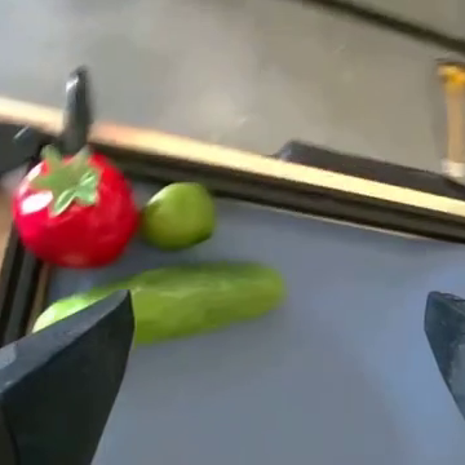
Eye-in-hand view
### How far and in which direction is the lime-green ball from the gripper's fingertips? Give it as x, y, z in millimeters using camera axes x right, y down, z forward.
(-54, -34, 166)

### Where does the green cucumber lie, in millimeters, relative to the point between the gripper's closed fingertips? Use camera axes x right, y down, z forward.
(-58, 20, 148)

